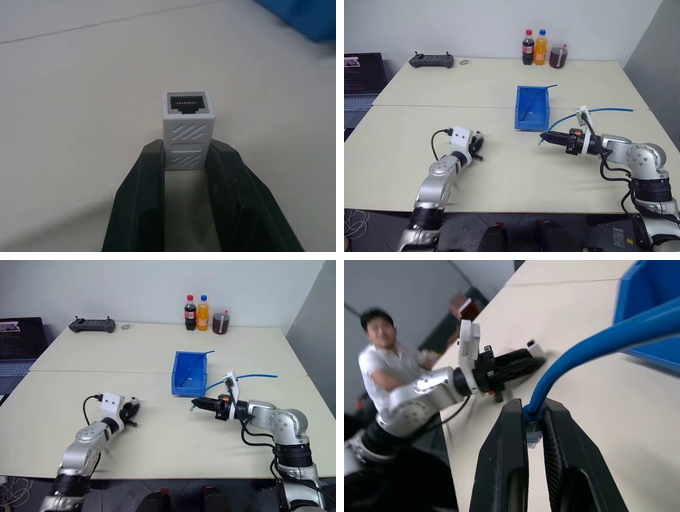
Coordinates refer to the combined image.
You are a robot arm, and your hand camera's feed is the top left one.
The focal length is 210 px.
Prompt: I'm curious how long the white coupler at column 188, row 128 is. In centimeters, please. Just the number.
Response: 3.5

Prompt: What's the white coupler at column 188, row 128's width, in centimeters? Just the number.
Response: 1.9

Prompt: what depth is the white coupler at column 188, row 128 at
In centimeters, please. Just the number.
Response: 8.0

